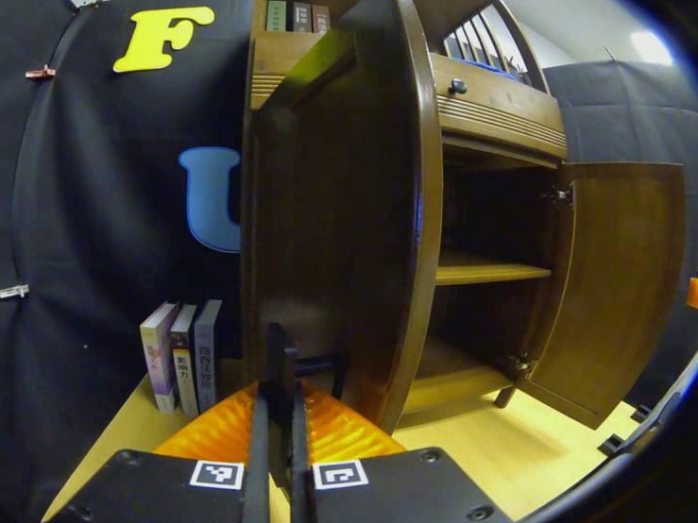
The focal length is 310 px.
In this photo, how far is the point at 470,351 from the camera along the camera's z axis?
757 mm

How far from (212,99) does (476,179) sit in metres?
0.76

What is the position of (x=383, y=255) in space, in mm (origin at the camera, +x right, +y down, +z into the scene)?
(14, -3, 121)

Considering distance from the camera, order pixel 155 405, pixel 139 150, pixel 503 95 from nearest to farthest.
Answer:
1. pixel 503 95
2. pixel 155 405
3. pixel 139 150

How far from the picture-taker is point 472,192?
2.533ft

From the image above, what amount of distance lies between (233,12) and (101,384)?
1500 millimetres

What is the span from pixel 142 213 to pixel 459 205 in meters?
0.89

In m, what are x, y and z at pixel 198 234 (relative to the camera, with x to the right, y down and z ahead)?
(-0.393, -0.078, 0.722)

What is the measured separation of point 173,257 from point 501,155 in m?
0.80

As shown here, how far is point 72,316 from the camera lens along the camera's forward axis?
0.60m

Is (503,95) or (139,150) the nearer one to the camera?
(503,95)

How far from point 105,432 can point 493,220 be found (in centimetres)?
99.3

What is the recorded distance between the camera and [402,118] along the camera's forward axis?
0.10m

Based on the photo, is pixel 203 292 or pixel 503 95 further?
pixel 203 292

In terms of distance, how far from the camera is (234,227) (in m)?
0.75

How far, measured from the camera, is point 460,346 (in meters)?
0.79

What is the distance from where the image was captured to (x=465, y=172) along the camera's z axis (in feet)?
2.59

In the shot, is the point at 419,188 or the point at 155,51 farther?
the point at 155,51

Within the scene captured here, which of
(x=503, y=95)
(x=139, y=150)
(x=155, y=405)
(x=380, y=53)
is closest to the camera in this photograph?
(x=380, y=53)

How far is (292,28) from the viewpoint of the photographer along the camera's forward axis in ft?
1.55

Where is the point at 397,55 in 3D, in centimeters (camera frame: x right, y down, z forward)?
(2.6, -9.3, 9.5)

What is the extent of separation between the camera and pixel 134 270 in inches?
26.43

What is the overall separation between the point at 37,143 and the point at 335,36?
0.91 metres
